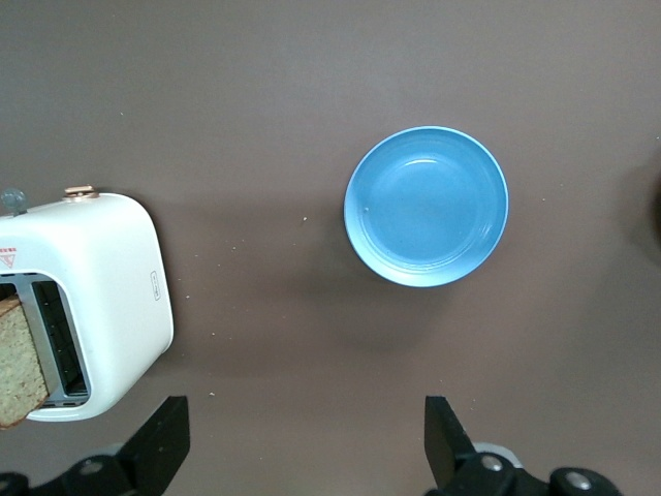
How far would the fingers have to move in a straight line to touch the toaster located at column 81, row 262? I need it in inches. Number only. 12.6
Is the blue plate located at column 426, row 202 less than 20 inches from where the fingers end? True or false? true
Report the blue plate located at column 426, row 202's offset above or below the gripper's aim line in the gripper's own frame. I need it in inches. up: 3.7
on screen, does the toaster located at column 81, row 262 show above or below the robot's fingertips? above
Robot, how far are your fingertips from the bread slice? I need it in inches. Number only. 14.7
